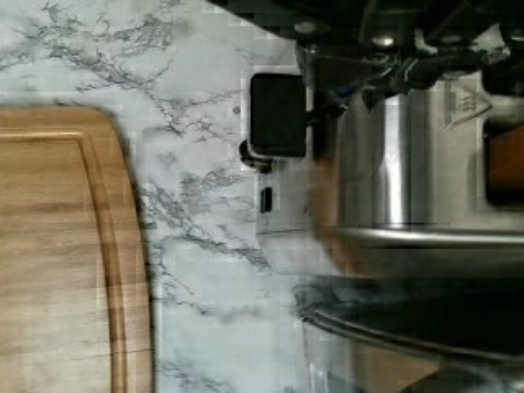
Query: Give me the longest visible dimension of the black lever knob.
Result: From one end to the other, the black lever knob is roughly 3.8 centimetres.
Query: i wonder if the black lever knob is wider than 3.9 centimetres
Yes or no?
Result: No
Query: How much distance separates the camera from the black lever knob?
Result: Seen from the camera, the black lever knob lies at a depth of 22.7 centimetres.
